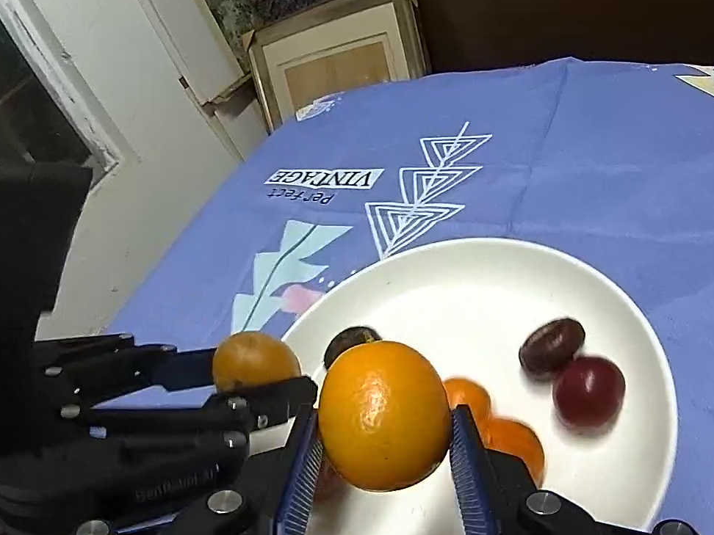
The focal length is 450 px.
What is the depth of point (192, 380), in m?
0.199
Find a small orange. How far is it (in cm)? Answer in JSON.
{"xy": [512, 437], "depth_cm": 19.9}
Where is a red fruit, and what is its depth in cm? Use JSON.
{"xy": [589, 387], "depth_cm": 20.4}
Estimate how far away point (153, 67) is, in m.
1.138
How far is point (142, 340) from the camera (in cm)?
45.0
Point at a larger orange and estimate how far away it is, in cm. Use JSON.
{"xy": [381, 401], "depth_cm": 10.4}
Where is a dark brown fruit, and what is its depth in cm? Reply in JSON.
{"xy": [557, 341], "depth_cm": 23.1}
